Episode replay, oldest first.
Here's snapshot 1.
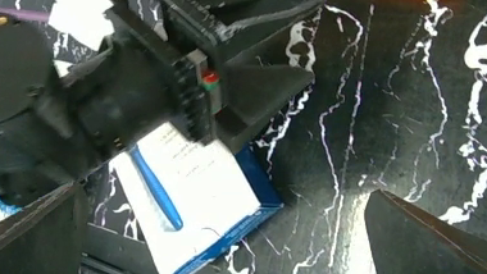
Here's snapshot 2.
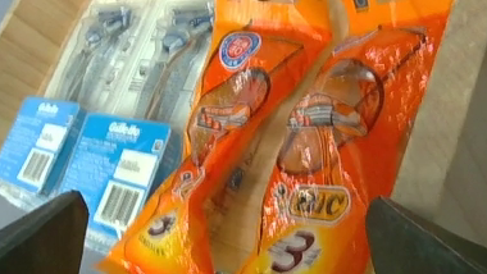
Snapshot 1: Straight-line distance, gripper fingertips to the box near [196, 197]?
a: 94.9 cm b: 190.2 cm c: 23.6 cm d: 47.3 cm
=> c
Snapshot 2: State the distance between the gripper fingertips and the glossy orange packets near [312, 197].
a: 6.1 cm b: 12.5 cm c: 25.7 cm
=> a
